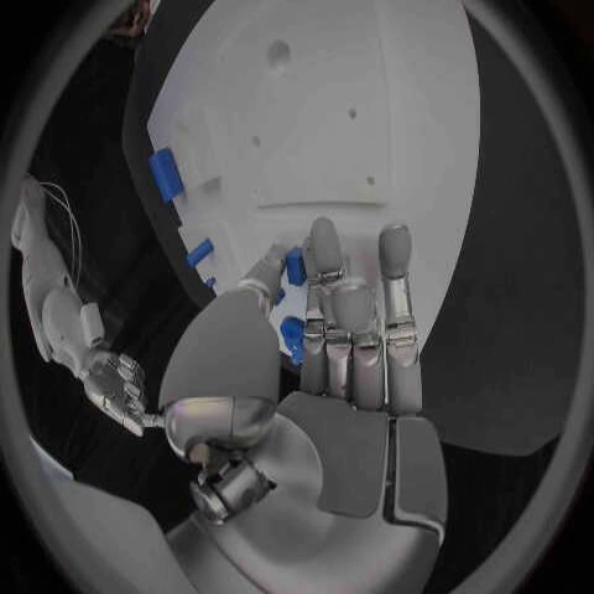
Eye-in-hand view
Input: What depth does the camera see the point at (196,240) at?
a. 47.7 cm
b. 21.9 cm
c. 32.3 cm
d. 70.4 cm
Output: b
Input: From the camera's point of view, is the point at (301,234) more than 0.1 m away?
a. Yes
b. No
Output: a
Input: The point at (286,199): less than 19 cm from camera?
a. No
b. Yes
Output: b
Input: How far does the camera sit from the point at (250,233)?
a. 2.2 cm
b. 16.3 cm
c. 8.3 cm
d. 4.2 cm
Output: b
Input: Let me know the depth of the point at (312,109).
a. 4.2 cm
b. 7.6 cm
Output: b
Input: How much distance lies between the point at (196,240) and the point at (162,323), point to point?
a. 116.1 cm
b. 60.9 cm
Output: a
